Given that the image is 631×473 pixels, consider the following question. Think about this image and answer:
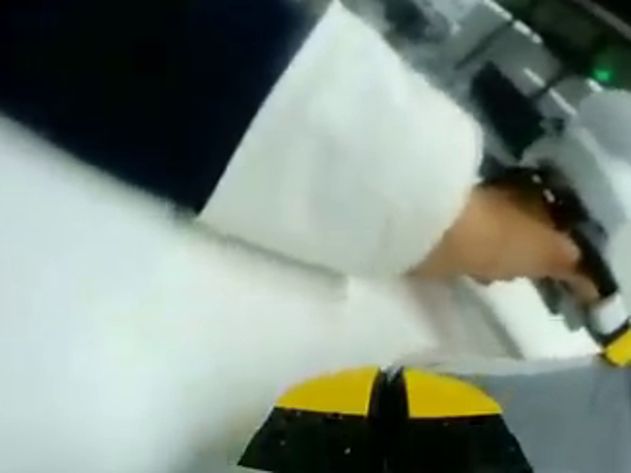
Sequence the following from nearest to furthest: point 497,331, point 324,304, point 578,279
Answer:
point 324,304 → point 578,279 → point 497,331

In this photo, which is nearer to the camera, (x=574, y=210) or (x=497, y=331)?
(x=574, y=210)

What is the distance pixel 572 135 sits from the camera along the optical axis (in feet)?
0.640

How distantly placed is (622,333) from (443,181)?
19.9 cm

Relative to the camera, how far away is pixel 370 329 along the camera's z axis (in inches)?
6.94

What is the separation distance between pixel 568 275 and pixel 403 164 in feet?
0.462

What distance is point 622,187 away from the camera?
0.183m

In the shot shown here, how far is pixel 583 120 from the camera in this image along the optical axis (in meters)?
0.192

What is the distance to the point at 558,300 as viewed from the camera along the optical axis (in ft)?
0.783

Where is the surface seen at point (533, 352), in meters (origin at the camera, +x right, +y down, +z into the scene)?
(0.189, 0.111, 0.315)

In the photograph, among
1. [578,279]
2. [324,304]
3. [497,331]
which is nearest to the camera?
[324,304]

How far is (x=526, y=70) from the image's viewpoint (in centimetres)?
344.6

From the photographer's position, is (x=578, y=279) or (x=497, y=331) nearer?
(x=578, y=279)

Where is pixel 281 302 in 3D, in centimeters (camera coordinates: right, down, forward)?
(-1.3, 2.5, 14.8)

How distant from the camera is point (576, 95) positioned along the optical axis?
9.933 ft

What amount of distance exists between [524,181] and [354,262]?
0.435ft

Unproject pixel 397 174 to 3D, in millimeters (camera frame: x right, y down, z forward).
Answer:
(28, -22, 137)

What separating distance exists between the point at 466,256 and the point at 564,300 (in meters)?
0.103

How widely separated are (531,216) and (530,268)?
29 millimetres

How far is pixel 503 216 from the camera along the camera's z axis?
0.188m

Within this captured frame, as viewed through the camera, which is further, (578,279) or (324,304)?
(578,279)

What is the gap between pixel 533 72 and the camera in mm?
3384

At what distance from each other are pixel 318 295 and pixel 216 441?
83mm
